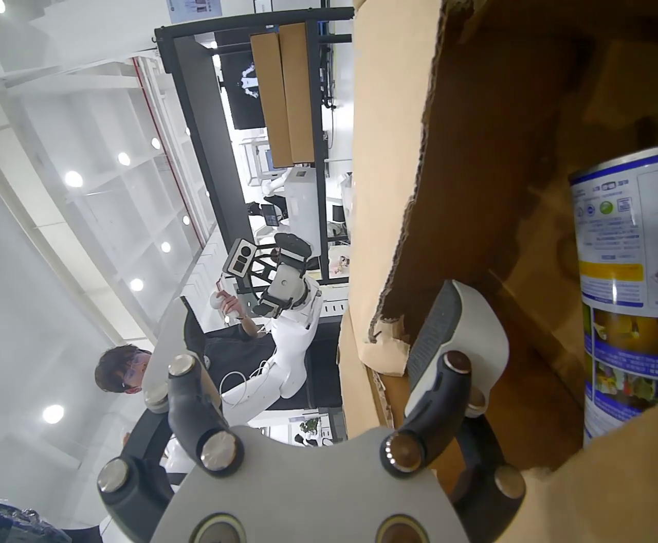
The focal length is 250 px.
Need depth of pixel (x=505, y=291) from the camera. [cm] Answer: 25.4
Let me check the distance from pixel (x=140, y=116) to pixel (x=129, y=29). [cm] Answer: 182.0
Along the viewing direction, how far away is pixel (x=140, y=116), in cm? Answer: 397.9
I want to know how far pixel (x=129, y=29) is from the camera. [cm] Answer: 243.6
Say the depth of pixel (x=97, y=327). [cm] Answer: 348.3
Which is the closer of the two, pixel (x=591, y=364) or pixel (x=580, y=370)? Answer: pixel (x=591, y=364)
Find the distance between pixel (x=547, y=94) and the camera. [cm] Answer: 16.1
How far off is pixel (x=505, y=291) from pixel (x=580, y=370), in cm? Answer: 9.3
